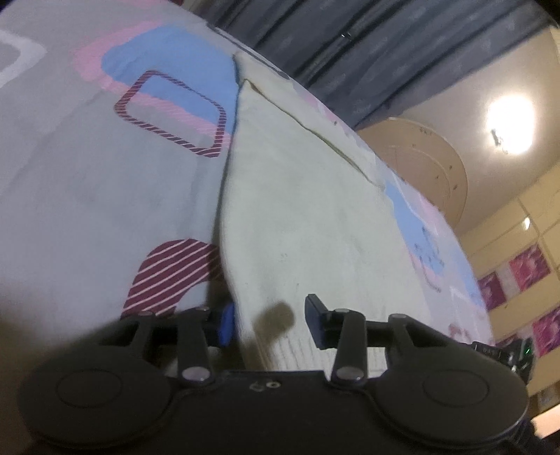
Point to a patterned bed sheet, then give the depth in m.

[87, 182], 0.120 metres

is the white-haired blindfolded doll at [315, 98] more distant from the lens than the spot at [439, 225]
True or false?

Not found

Could you estimate how far the spot at [492, 169] is from the camera, in m?

Around 1.695 metres

